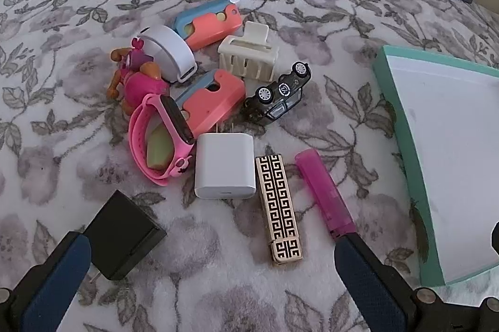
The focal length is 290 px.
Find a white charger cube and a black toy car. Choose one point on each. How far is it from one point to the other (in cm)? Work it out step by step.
White charger cube: at (226, 173), depth ≈ 19.4 cm
Black toy car: at (276, 99), depth ≈ 21.7 cm
Gap across the image ≈ 6.8 cm
Depth gap = 21.7 - 19.4 = 2.3 cm
Straight-line distance = √(gap across the image² + depth gap²) = √(6.8² + 2.3²) = 7.2 cm
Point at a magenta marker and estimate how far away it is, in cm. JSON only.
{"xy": [336, 215], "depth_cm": 19.4}
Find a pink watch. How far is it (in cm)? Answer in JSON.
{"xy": [161, 103], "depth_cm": 20.3}
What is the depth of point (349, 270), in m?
0.093
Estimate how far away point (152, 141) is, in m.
0.223
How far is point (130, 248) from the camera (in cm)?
17.2
